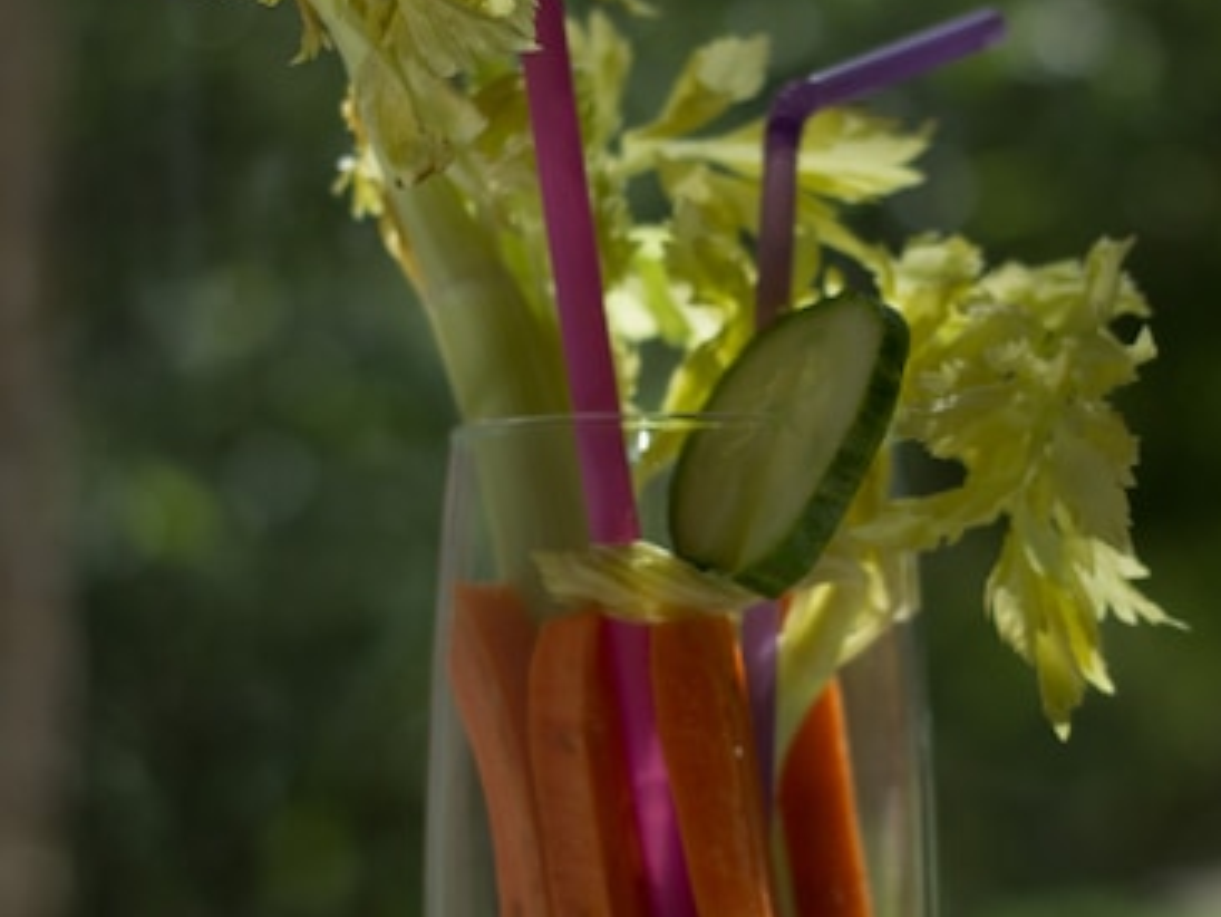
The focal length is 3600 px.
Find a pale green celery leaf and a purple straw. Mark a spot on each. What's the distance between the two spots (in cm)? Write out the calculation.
Pale green celery leaf: at (1028, 450), depth ≈ 47.7 cm
Purple straw: at (630, 640), depth ≈ 48.6 cm
Difference across the image ≈ 5.9 cm
Depth difference = 48.6 − 47.7 = 0.9 cm
Straight-line distance = √(difference across the image² + depth difference²) = √(5.9² + 0.9²) = 6.0 cm
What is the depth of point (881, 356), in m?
0.471
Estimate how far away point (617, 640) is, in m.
0.487
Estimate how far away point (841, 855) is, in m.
0.505
